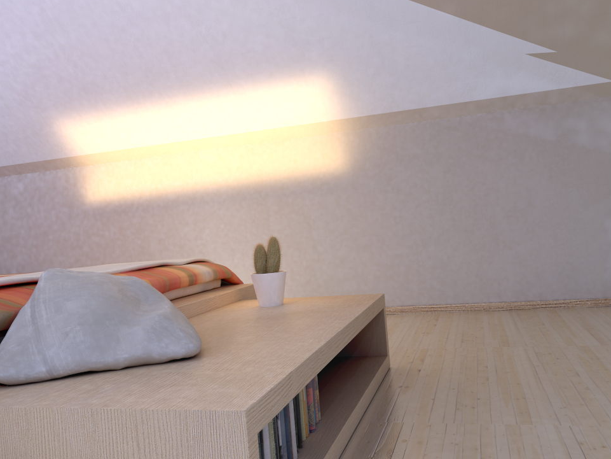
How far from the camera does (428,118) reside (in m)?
3.63

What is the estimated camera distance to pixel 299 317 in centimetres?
185

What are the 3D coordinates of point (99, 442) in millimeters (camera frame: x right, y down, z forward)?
(-360, 373, 985)

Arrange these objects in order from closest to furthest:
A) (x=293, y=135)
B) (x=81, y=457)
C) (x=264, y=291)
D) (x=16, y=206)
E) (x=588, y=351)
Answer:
(x=81, y=457) < (x=264, y=291) < (x=588, y=351) < (x=293, y=135) < (x=16, y=206)

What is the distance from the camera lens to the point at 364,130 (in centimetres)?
376

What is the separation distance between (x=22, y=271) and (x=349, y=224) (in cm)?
273

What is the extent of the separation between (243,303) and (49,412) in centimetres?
137

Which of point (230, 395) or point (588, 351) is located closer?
point (230, 395)

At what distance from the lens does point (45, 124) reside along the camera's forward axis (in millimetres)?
4151

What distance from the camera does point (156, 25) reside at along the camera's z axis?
11.3 ft

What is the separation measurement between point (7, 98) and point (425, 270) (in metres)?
3.17

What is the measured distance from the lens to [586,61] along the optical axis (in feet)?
10.5

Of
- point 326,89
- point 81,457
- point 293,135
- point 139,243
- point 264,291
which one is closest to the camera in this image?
point 81,457

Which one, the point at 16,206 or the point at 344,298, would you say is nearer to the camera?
the point at 344,298

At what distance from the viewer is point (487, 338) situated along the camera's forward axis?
2.74 m

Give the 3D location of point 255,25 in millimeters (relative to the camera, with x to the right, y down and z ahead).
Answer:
(-299, -1216, 3360)

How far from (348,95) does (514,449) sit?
103 inches

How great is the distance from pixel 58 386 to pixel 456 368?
1.55 m

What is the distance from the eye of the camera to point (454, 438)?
59.7 inches

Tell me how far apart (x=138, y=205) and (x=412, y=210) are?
205cm

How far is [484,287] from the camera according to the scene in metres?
3.56

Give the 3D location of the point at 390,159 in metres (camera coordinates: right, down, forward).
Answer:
(0.56, -0.46, 3.71)

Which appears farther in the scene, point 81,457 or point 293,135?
point 293,135
